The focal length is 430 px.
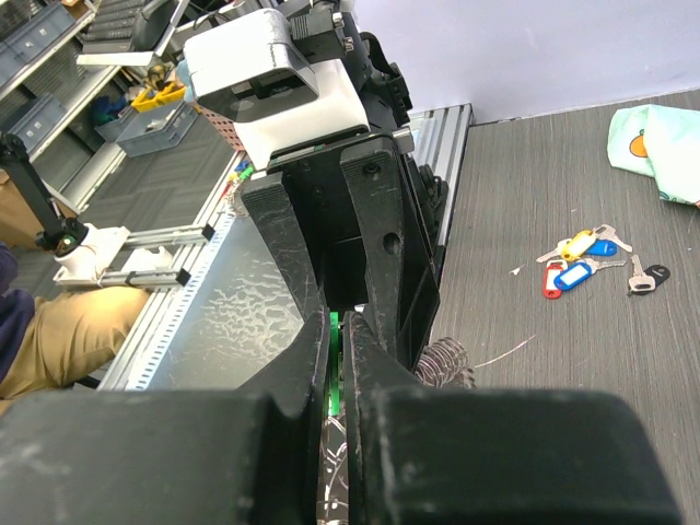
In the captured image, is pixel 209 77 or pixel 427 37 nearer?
pixel 209 77

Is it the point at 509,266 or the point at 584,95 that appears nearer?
the point at 509,266

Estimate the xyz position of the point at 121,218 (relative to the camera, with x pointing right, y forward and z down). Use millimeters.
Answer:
(-1549, 2977, -343)

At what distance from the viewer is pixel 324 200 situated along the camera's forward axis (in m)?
0.20

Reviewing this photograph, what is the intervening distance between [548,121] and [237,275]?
0.60 meters

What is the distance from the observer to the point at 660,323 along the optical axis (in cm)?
45.8

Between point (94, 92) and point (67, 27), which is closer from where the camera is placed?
point (67, 27)

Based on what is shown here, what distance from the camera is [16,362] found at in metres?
0.89

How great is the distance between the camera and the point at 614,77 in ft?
2.27

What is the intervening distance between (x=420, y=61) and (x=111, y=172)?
356.7cm

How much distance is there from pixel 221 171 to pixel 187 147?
0.68 metres

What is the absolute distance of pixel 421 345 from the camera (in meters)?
0.21

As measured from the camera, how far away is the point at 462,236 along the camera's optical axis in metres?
0.64

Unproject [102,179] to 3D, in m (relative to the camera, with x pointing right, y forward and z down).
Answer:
(-2.029, 3.576, -0.733)

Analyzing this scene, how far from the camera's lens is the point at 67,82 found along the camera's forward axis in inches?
138.72

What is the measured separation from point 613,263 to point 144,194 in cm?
312.7

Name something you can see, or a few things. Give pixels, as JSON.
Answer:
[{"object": "thin green strip", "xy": [335, 349]}]

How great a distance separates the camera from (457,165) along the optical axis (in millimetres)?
730
